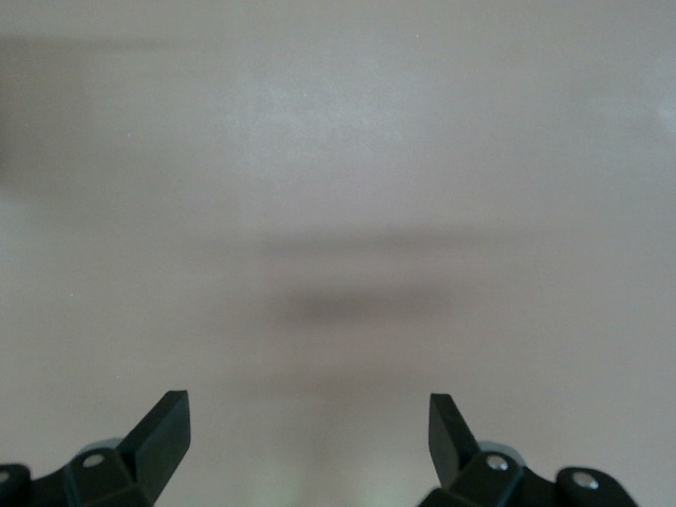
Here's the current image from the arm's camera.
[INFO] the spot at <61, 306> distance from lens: 589 mm
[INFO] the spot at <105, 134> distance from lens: 540 mm
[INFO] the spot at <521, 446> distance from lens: 634 mm
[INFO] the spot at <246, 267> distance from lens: 577 mm
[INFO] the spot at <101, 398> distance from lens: 619 mm
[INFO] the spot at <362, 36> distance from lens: 515 mm
